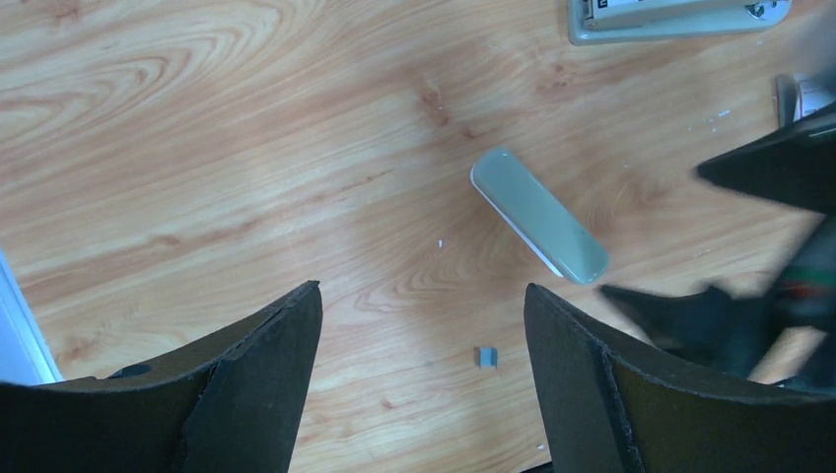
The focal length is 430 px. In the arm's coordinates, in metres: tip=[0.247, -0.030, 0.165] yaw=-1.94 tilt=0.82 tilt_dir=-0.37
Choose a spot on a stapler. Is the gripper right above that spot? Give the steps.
Stapler: at (537, 229)
Where the gripper would land: (421, 248)
Gap right in the image ≈ 0.072 m
Gap up in the image ≈ 0.017 m
Image right, in the arm's axes = (cos(yaw), sin(yaw)) = (cos(-1.94), sin(-1.94)) = (-0.361, -0.933)
Image up, in the arm's axes = (-sin(yaw), cos(yaw)) = (0.933, -0.361)
Move = gap right * image right + gap up * image up = 0.072 * (-0.361, -0.933) + 0.017 * (0.933, -0.361) = (-0.010, -0.073) m
Target = tip + move = (0.247, -0.030) + (-0.010, -0.073) = (0.237, -0.103) m
Length of the move = sqrt((-0.010)^2 + (-0.073)^2) = 0.074 m
Lined up (within 0.02 m)? 0.074 >= 0.02, so no
